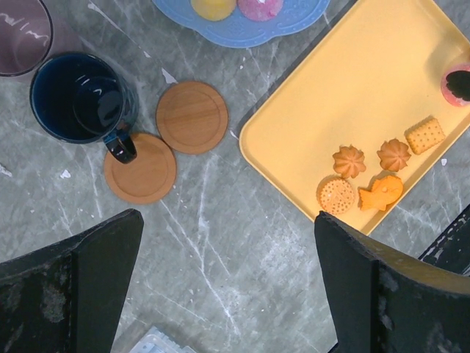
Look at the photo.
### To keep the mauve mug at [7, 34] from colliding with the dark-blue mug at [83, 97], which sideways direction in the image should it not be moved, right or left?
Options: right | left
right

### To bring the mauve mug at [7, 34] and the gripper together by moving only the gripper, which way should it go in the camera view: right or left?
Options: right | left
left

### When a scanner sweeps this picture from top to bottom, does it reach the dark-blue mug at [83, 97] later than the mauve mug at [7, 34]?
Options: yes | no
yes

